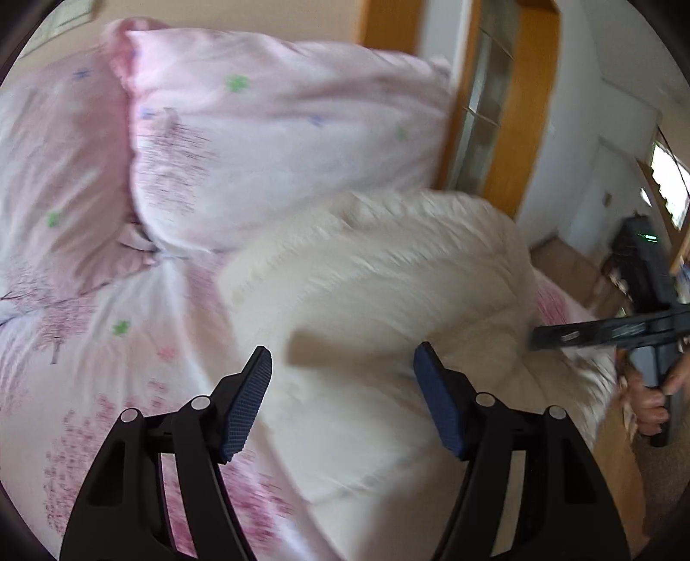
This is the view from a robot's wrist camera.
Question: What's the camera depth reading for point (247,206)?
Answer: 32.0cm

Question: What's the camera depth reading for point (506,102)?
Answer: 113.0cm

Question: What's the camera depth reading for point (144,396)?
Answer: 17.0cm

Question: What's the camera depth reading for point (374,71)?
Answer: 26.1cm

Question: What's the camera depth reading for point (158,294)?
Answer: 26.6cm

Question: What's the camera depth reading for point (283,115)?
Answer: 26.5cm

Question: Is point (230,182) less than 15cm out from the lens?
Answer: no

